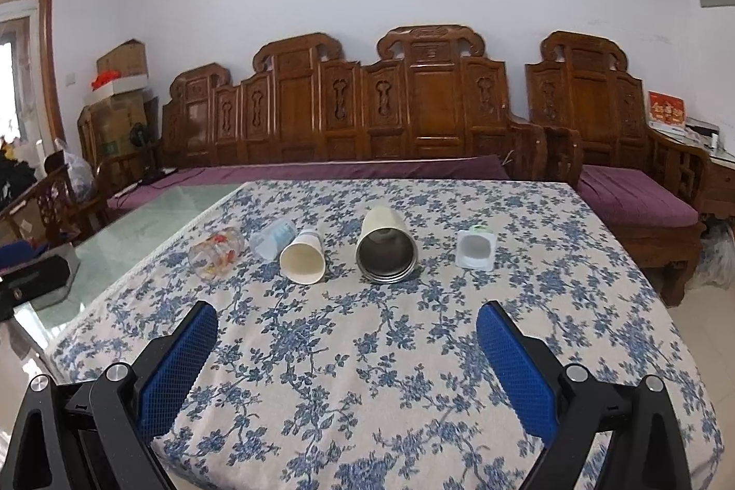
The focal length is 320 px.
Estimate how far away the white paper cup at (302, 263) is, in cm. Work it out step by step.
Actual size ≈ 7.8 cm
Endpoints: (297, 236), (306, 284)
Size in pixels = √((306 − 297)² + (284 − 236)²) = 49 px
Distance from the camera = focal length × actual size / size in pixels = 320 × 7.8 / 49 = 50.9 cm
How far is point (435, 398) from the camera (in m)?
0.283
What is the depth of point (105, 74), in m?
1.579
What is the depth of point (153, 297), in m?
0.481
